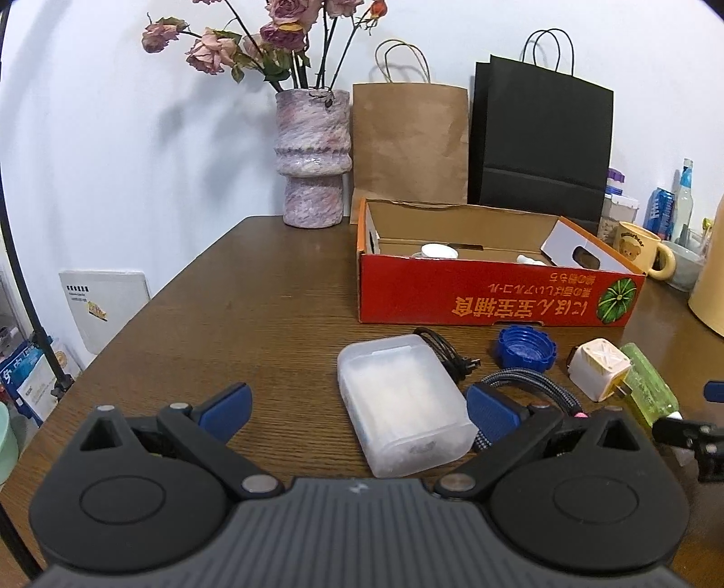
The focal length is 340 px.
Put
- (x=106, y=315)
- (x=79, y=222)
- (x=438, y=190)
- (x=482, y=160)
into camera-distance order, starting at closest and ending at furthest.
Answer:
(x=482, y=160)
(x=438, y=190)
(x=79, y=222)
(x=106, y=315)

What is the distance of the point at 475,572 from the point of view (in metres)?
0.04

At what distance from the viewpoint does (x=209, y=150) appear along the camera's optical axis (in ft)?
2.03

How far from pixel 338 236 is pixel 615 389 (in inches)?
17.46

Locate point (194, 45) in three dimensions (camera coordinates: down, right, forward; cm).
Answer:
(-36.3, -23.5, 33.3)

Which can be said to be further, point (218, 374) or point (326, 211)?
point (326, 211)

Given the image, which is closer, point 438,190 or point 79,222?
point 438,190

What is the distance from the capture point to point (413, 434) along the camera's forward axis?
16.5 cm

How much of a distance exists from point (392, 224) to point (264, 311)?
0.25 meters

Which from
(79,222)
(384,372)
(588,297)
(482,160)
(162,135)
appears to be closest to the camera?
(384,372)

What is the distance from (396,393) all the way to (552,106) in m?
0.55

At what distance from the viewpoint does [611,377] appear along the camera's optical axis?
0.20m

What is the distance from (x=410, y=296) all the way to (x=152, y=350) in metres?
0.25

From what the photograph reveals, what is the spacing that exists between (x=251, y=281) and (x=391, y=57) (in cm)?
48.7

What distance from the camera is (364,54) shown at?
0.51m

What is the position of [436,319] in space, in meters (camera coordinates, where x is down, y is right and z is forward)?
(0.017, 0.072, 0.314)

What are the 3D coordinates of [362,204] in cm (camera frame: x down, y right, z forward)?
(-12.9, 0.3, 43.7)

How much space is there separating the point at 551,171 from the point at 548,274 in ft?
1.06

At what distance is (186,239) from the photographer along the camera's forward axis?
2.373 ft

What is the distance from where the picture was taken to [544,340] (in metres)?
0.27

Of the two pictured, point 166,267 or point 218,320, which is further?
point 166,267

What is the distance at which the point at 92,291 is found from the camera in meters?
0.81

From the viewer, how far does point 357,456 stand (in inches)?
7.57
